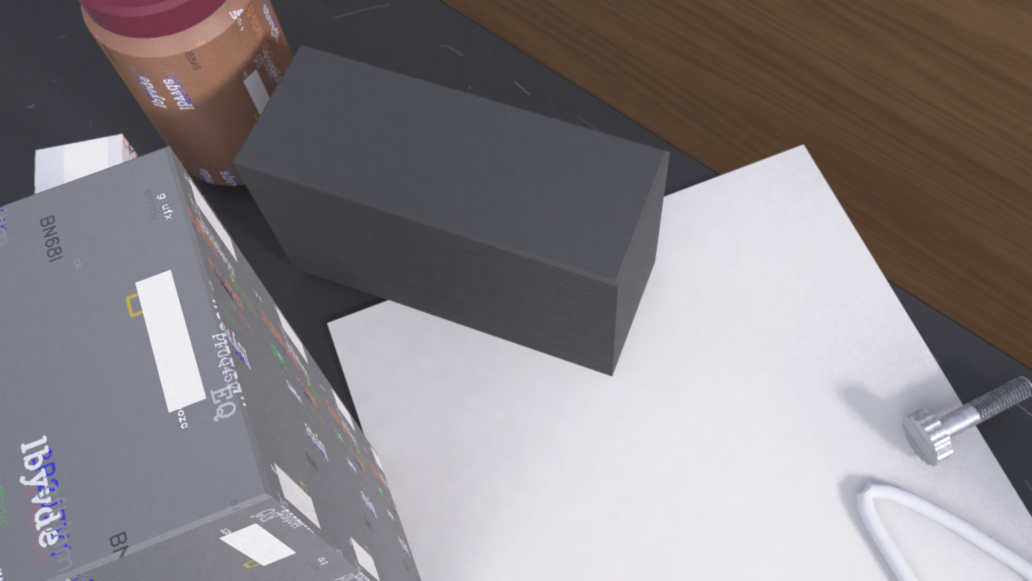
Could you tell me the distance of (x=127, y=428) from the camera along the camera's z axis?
165 mm

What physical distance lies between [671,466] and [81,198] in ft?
0.788

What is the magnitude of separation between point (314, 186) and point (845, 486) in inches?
8.25

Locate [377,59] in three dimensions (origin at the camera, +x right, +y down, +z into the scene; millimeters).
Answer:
(-61, -102, 455)

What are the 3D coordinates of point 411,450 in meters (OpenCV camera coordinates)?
(-0.038, 0.059, 0.376)

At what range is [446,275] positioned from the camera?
0.355m

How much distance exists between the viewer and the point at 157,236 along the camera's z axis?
180 millimetres

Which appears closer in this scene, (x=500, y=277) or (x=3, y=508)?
(x=3, y=508)

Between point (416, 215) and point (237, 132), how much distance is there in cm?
11.0

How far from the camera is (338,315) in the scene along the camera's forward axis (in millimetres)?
403

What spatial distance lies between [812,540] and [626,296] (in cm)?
10.7

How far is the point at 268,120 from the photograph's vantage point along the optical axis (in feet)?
1.124

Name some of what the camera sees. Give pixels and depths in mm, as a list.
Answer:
- block (459, 205): 324 mm

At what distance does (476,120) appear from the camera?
0.337 metres

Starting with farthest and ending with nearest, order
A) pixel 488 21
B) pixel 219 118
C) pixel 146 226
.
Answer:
pixel 488 21
pixel 219 118
pixel 146 226

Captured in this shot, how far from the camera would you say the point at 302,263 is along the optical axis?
0.401 meters

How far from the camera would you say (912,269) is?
1.002 meters

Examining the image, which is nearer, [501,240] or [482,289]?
[501,240]
